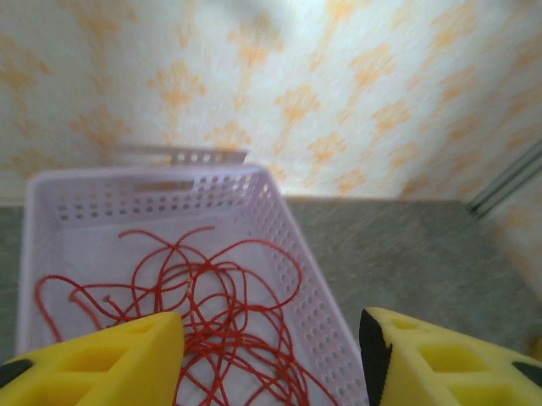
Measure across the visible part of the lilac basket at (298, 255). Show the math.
Actual size ~ 26.0 cm
Opposite edges: (20, 279), (323, 279)
Size in the image = 323 - 20 = 303 px
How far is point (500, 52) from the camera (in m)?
0.410
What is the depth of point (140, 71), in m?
0.323
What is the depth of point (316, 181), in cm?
52.0
